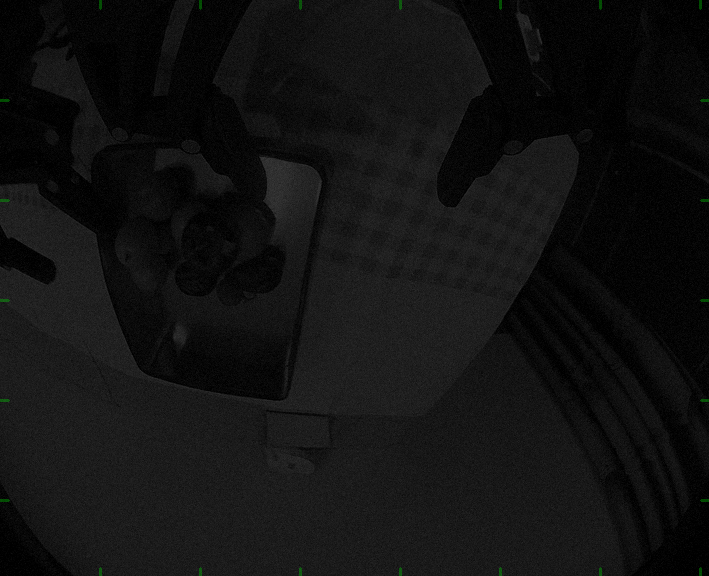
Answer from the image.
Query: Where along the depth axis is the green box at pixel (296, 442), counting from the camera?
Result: Around 32.1 centimetres.
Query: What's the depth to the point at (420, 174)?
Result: Close to 19.9 centimetres.
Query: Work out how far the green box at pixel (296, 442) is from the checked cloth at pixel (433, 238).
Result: Looks like 31.6 centimetres.
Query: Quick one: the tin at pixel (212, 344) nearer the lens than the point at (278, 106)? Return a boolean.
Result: False
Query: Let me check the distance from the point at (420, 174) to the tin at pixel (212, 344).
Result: I'd say 27.1 centimetres.
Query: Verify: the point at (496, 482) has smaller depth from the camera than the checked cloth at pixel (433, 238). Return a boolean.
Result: False
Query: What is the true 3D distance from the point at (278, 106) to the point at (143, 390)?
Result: Estimated: 43.9 centimetres.
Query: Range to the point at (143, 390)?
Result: About 30.9 centimetres from the camera.
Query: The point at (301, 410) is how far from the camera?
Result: Roughly 35.7 centimetres from the viewpoint.
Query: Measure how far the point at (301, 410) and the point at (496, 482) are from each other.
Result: That's roughly 49.0 centimetres.
